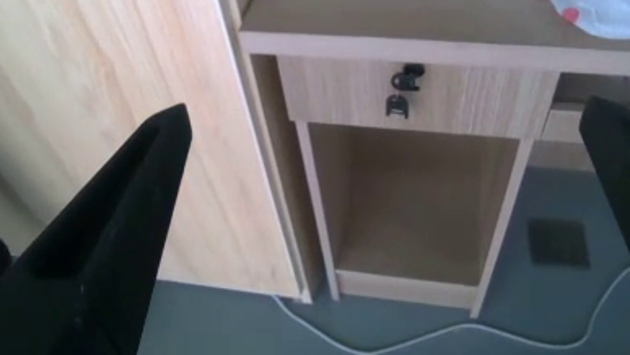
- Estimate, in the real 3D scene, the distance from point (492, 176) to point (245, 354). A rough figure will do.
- around 58 centimetres
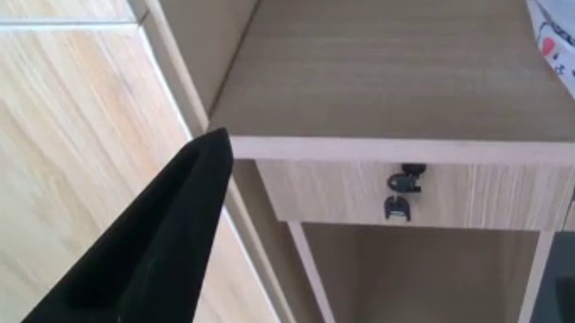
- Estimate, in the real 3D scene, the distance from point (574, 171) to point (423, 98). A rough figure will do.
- around 15 centimetres
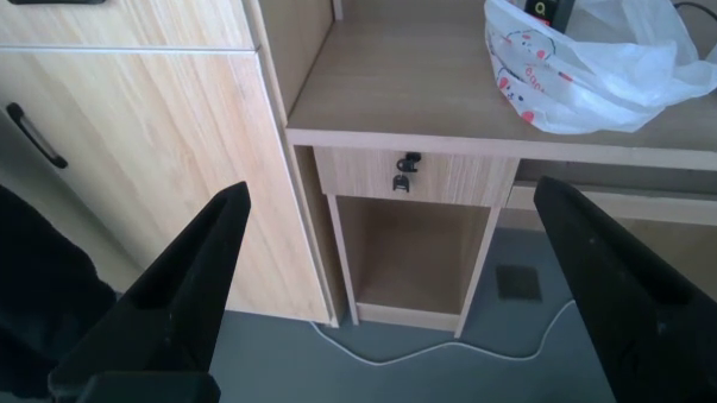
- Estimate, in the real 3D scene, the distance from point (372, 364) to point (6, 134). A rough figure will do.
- around 90 centimetres
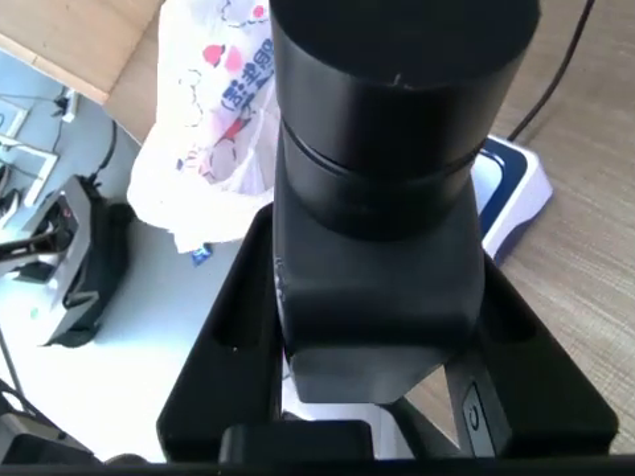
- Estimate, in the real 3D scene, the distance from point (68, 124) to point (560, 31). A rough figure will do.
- around 238 centimetres
